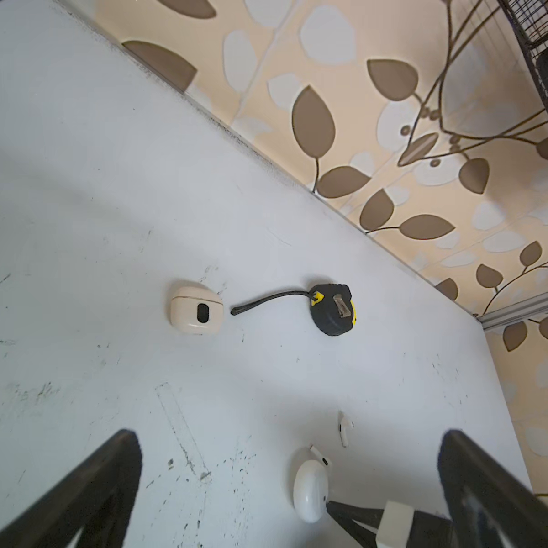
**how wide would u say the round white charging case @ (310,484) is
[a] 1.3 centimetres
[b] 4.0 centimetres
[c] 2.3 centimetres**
b

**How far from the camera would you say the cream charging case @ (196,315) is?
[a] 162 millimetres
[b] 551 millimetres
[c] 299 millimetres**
c

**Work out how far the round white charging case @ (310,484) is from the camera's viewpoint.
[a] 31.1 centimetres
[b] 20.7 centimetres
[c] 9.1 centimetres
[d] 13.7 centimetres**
a

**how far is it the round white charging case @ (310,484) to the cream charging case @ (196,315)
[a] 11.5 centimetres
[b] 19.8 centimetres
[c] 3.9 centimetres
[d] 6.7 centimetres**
b

